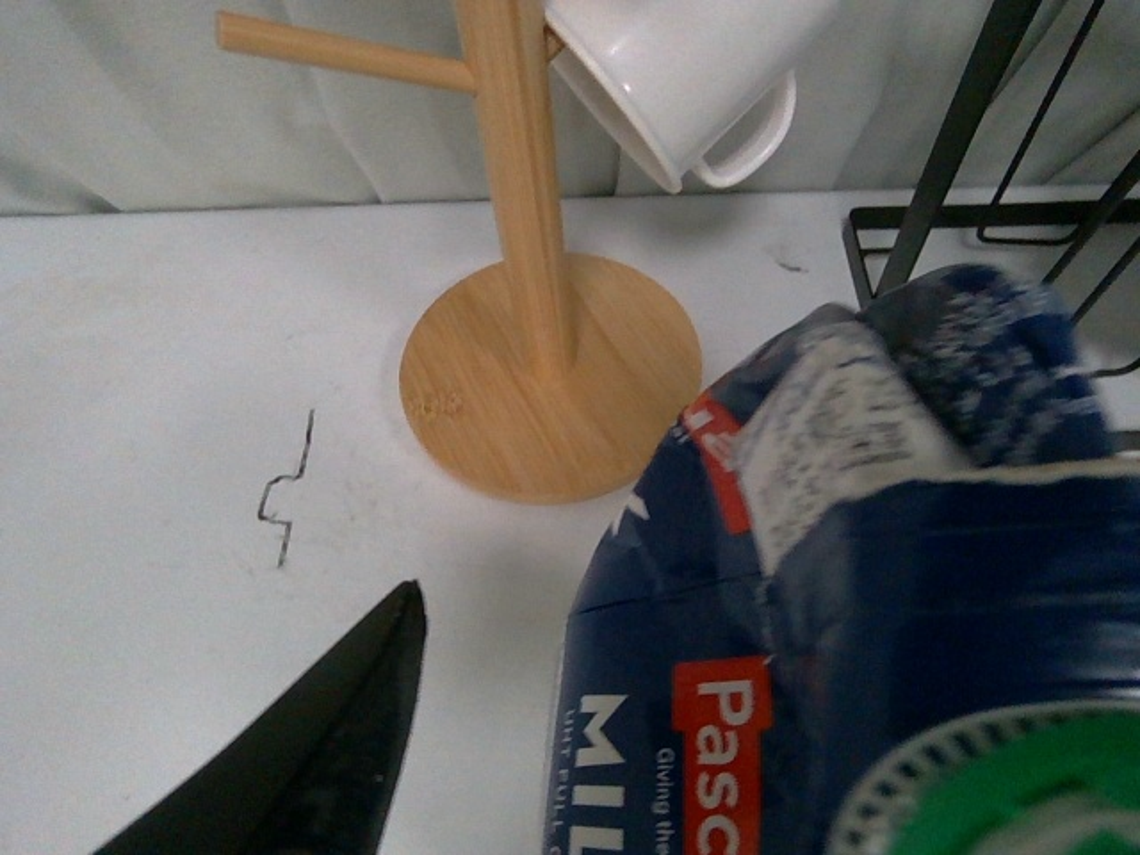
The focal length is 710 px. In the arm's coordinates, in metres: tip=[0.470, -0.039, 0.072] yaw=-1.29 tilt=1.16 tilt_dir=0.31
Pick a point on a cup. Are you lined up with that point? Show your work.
Cup: pixel (667, 72)
Going straight down, the gripper lands at: (628, 632)
Gap right in the image ≈ 0.014 m
Gap up in the image ≈ 0.139 m
Image right, in the arm's axes = (cos(yaw), sin(yaw)) = (cos(-1.29), sin(-1.29)) = (0.277, -0.961)
Image up, in the arm's axes = (-sin(yaw), cos(yaw)) = (0.961, 0.277)
Move = gap right * image right + gap up * image up = 0.014 * (0.277, -0.961) + 0.139 * (0.961, 0.277) = (0.137, 0.025) m
New position = tip + move = (0.470, -0.039) + (0.137, 0.025) = (0.607, -0.014) m
Distance to move = sqrt(0.137^2 + 0.025^2) = 0.139 m
Lined up (within 0.02 m)? 0.139 >= 0.02, so no
